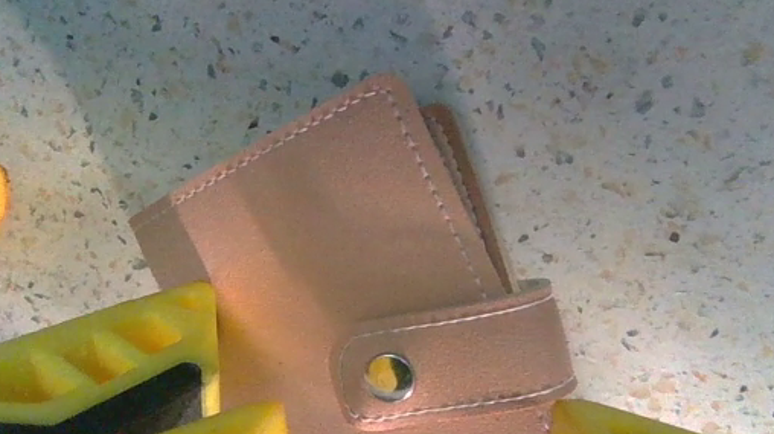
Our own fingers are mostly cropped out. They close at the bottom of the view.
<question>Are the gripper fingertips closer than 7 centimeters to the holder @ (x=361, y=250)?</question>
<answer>Yep</answer>
